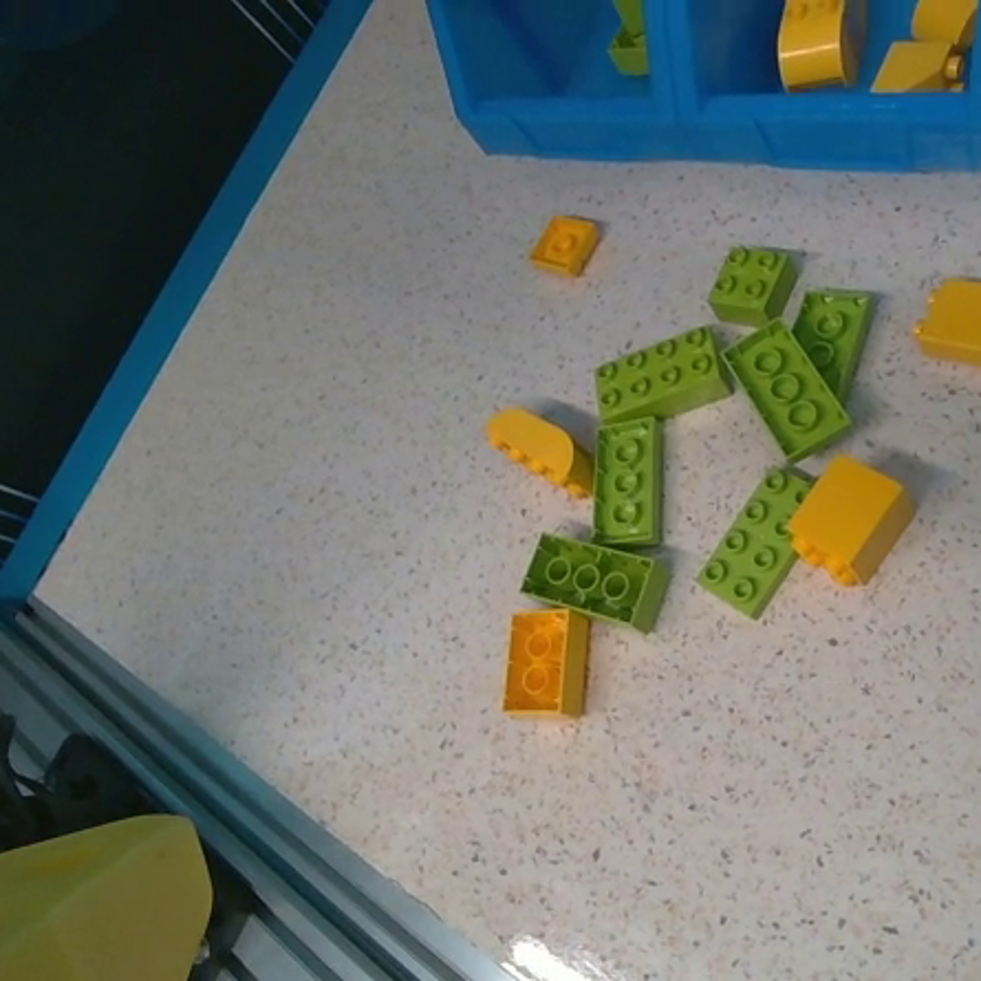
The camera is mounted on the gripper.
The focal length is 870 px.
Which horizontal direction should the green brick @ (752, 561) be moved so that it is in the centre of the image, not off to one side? left
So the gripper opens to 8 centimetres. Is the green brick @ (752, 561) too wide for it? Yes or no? no
